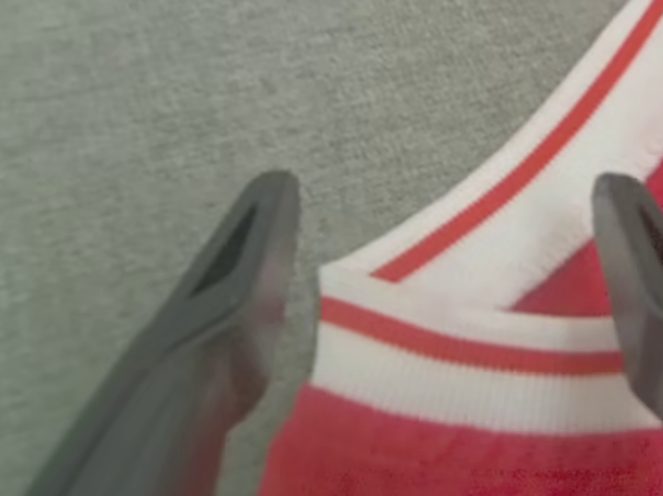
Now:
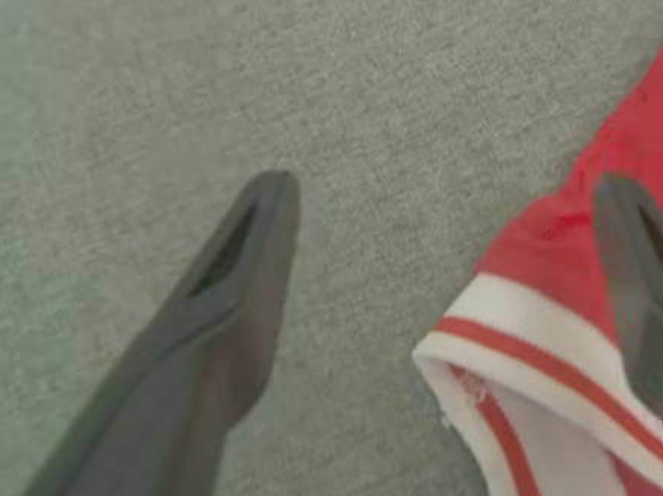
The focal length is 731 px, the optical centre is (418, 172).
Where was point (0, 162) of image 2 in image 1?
out of view
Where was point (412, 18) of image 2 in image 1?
out of view
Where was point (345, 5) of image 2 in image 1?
out of view
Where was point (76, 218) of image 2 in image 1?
out of view
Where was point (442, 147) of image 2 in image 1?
out of view
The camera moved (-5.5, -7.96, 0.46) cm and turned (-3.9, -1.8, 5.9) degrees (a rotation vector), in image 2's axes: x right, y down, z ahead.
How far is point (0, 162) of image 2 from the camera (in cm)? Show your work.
Match in image 1: out of view, so can't triangulate
Estimated depth ≈ 14.9 cm
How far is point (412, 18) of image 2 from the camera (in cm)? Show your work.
Match in image 1: out of view, so can't triangulate
Estimated depth ≈ 16.3 cm
